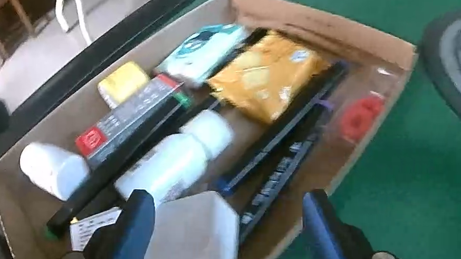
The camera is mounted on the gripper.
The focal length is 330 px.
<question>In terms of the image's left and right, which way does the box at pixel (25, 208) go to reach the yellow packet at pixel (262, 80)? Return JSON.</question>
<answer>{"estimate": "right"}</answer>
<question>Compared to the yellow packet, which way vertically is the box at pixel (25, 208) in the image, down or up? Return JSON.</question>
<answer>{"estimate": "down"}</answer>
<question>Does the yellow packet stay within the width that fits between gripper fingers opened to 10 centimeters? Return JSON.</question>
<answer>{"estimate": true}</answer>
